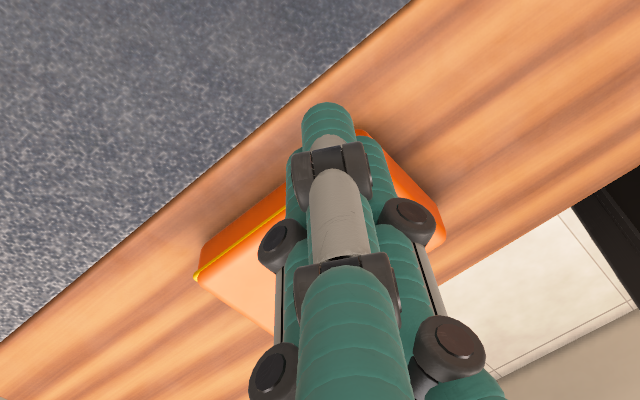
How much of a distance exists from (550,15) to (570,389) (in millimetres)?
1575

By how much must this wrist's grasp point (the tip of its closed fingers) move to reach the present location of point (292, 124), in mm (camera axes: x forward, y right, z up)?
(259, -25, 46)

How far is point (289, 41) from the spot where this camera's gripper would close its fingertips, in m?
0.243

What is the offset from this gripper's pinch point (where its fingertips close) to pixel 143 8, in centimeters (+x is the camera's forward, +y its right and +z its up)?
(20.2, -12.0, 11.5)

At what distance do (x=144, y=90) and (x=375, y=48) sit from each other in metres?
0.166

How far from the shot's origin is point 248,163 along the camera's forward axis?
17.84 inches

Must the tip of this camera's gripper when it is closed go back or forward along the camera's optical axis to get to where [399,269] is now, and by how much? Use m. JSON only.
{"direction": "back", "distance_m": 0.043}

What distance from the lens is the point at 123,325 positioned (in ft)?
1.819

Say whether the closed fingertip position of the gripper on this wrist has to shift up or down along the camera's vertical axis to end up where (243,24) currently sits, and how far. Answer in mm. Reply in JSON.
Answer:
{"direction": "up", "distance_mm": 107}

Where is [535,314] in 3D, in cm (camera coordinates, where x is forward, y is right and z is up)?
(169.6, 63.3, -33.6)

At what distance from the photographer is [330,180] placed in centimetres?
13.1

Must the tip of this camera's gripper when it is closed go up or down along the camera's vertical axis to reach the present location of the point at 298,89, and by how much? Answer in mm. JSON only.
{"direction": "up", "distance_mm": 69}

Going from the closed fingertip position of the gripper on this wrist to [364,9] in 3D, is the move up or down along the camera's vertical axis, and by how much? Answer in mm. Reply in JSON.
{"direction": "up", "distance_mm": 117}

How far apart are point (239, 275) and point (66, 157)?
0.524 ft

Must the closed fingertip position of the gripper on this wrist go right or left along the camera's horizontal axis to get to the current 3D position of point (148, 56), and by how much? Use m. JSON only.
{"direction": "left", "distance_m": 0.122}

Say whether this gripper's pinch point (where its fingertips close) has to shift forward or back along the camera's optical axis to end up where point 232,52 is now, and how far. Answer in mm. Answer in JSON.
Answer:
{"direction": "forward", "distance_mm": 223}

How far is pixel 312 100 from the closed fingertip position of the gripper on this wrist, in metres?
0.256

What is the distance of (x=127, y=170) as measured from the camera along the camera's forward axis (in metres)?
0.451

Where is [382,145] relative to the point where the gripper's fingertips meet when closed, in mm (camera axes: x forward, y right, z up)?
(274, 44, 32)

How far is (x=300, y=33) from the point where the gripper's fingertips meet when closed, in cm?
24.1
